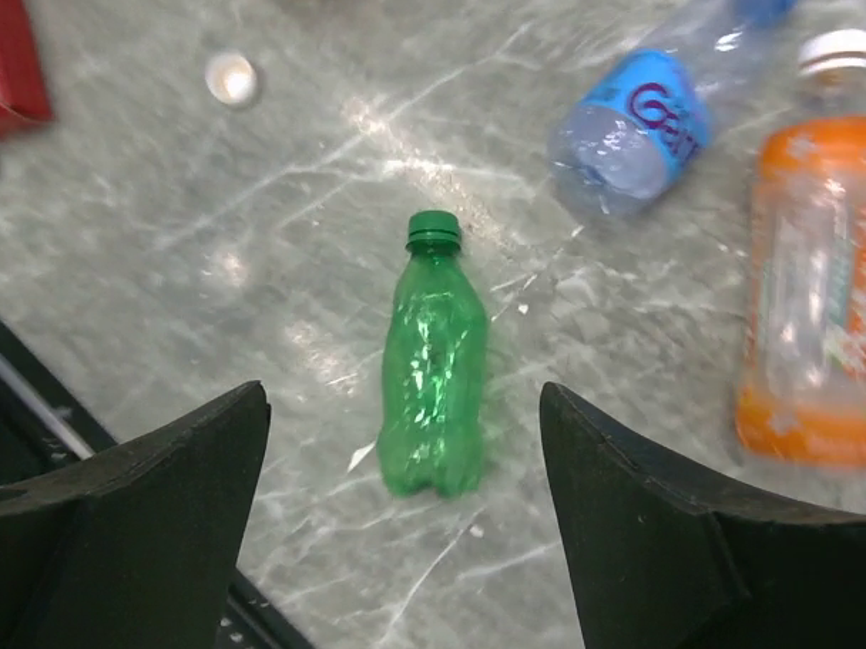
1. Which of the white cap near (835, 49) or the orange bottle near (801, 409) survives longer if the picture is cropped upward from its bottom?
The white cap
2. Measuring distance in pixels from the image's bottom edge, which of the white cap near (835, 49) or the orange bottle near (801, 409) is farther?
The white cap
